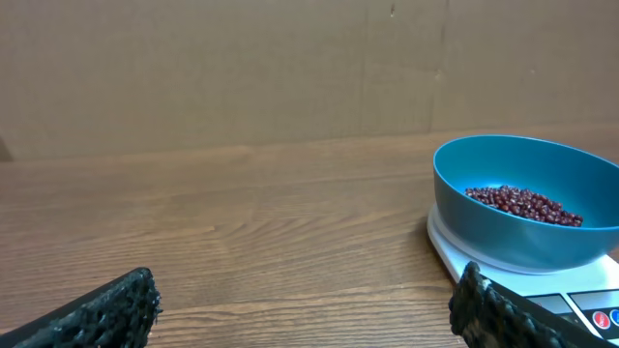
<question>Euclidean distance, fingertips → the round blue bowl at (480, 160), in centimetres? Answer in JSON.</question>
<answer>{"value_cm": 34.4}</answer>
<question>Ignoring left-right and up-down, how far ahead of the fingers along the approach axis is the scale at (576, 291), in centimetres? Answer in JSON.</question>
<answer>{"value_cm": 12.8}</answer>
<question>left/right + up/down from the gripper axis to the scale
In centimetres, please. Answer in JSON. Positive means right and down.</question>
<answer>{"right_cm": 23.2, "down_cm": 13.7}</answer>
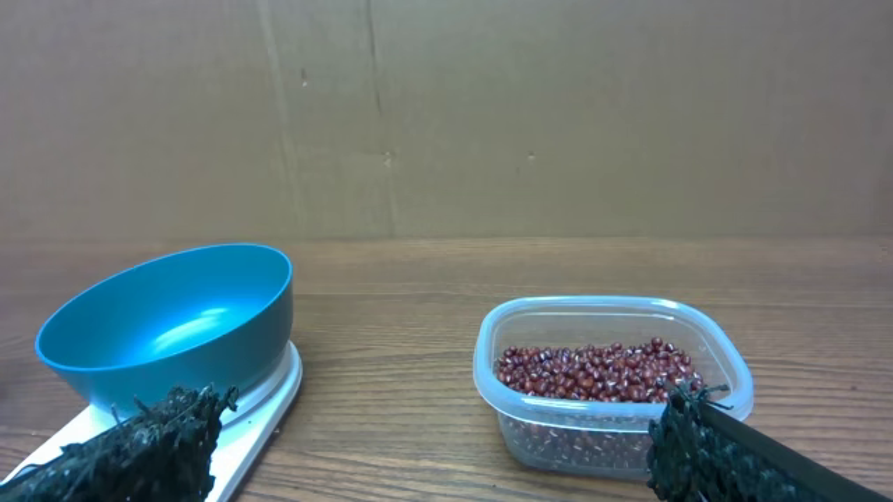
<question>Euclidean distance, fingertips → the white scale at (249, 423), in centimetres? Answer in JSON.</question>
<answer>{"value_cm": 27.9}</answer>
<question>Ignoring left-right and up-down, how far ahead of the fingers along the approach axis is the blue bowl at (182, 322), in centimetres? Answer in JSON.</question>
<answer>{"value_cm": 26.1}</answer>
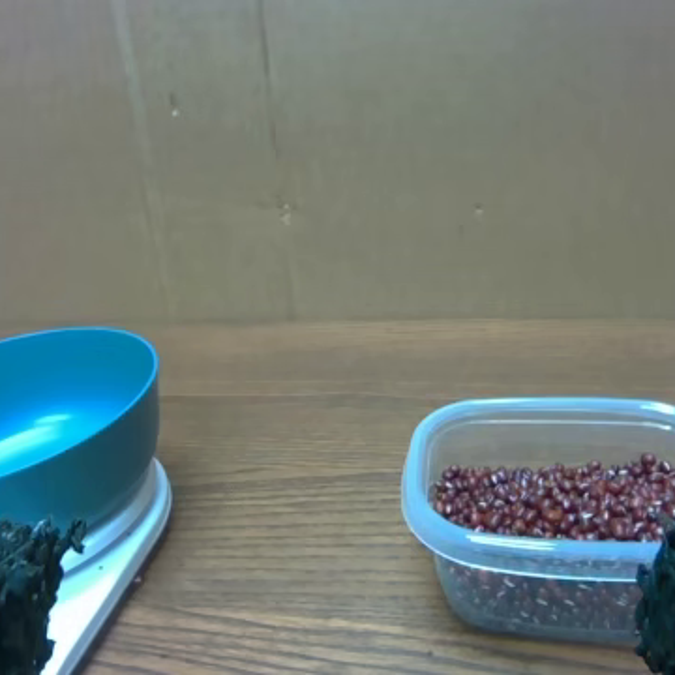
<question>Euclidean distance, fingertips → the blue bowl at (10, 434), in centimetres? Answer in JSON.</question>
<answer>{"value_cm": 38.1}</answer>
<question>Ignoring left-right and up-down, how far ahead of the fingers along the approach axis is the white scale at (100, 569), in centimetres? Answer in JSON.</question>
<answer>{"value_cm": 16.7}</answer>
